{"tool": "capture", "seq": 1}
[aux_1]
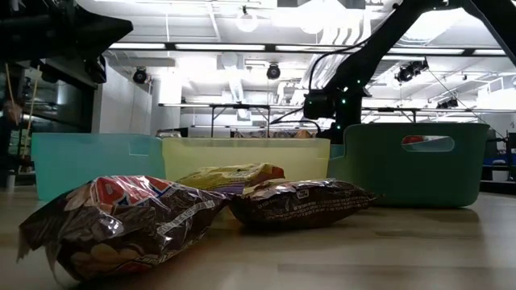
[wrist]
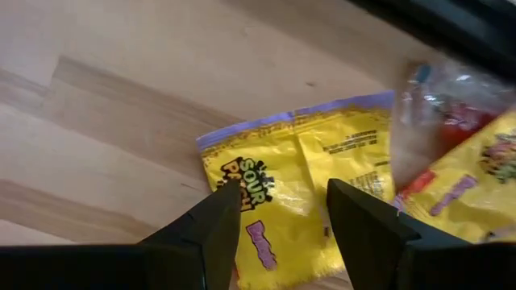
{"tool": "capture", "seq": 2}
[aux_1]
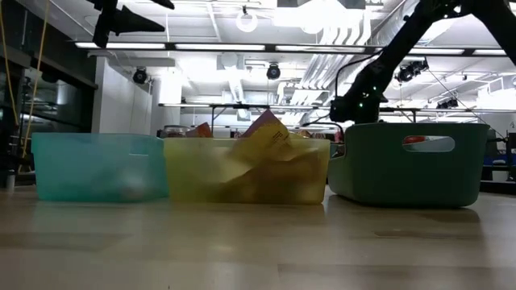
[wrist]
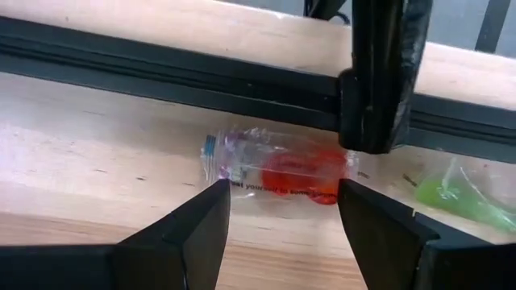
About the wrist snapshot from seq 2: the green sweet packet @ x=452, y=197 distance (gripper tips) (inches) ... 3.1
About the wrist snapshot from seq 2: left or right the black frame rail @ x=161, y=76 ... left
